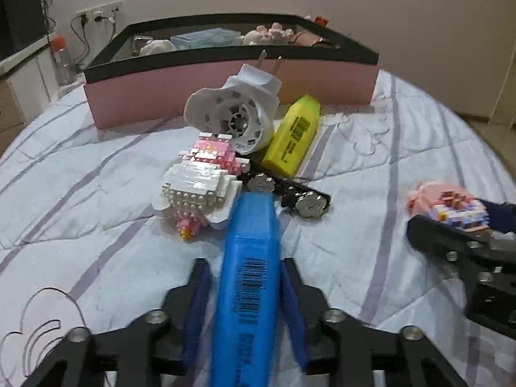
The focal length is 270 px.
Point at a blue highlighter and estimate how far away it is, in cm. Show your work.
Pixel: (248, 294)
Opposite edges: (217, 300), (278, 306)
Apparent size = √((278 - 217)² + (306 - 300)²) = 61 px
Physical size ≈ 2.4 cm
Distance from the camera = focal length × physical size / apparent size = 270 × 2.4 / 61 = 10.6 cm
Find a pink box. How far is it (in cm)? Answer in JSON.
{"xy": [144, 95], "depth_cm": 20.1}
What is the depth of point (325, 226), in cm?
13.9
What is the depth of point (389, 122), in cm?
22.1
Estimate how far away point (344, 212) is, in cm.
14.6
